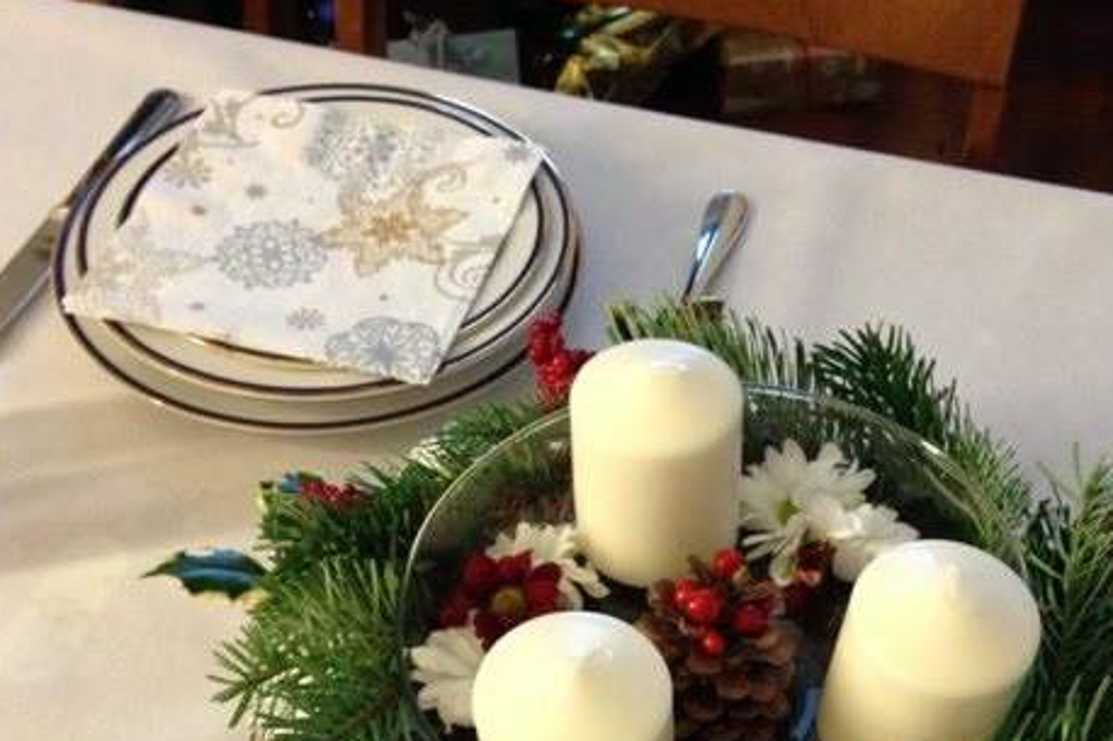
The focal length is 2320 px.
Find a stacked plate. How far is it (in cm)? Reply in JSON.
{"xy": [300, 382], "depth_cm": 110.9}
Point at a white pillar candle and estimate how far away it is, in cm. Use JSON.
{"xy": [579, 737], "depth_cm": 81.4}
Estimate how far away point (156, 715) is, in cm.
104.0
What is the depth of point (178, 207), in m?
1.171
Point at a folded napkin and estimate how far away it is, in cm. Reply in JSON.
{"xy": [314, 234], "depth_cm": 116.8}
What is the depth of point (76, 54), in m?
1.324
